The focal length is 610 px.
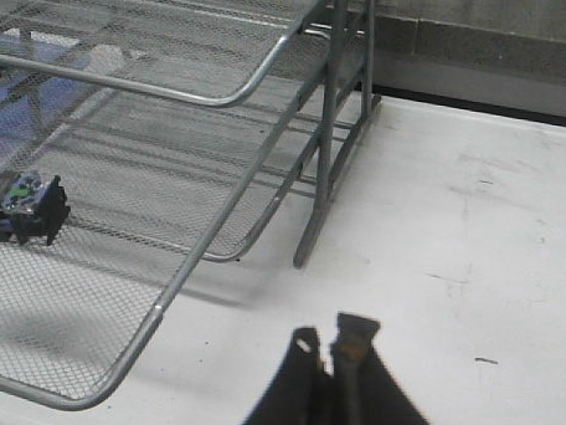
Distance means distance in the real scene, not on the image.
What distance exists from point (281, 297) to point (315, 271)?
38 millimetres

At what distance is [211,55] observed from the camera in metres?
0.407

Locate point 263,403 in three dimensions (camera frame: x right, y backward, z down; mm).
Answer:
(-3, -86, 26)

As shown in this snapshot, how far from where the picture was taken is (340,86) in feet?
1.818

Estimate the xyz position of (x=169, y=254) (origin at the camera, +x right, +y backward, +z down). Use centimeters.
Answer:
(-9.0, -49.4, 3.3)

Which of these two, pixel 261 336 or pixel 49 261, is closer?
pixel 261 336

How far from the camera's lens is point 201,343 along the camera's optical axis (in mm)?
424

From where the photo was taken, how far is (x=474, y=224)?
20.68 inches

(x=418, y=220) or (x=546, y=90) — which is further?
(x=546, y=90)

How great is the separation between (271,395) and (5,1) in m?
0.474

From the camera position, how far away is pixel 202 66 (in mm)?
396

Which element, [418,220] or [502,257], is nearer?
[502,257]

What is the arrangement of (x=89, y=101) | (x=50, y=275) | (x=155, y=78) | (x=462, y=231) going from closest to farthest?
(x=155, y=78) < (x=50, y=275) < (x=462, y=231) < (x=89, y=101)

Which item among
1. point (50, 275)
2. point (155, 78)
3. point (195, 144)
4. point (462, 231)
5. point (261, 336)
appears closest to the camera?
point (155, 78)

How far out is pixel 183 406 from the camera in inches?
15.18

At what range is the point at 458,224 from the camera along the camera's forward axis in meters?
0.525

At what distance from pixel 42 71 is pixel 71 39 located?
0.146 feet

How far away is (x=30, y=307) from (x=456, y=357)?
11.82 inches

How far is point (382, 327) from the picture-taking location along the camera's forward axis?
0.435 m

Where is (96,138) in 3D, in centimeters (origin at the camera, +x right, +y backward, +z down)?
(-18.0, -60.6, -7.2)

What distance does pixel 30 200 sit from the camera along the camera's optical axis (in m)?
0.362

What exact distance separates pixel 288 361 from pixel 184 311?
1.173 ft

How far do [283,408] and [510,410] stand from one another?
0.345 metres
